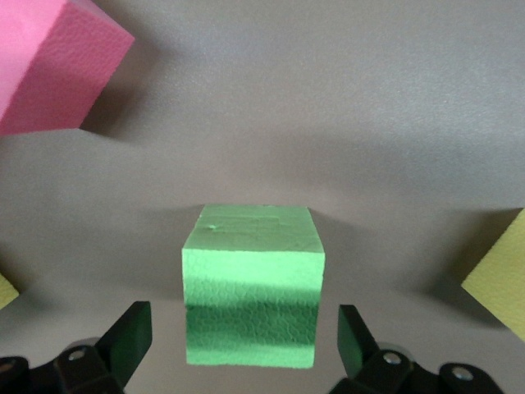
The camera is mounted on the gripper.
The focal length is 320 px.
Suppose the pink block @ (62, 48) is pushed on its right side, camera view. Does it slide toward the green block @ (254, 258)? No
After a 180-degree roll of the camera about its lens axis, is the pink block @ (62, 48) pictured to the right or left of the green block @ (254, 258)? Right
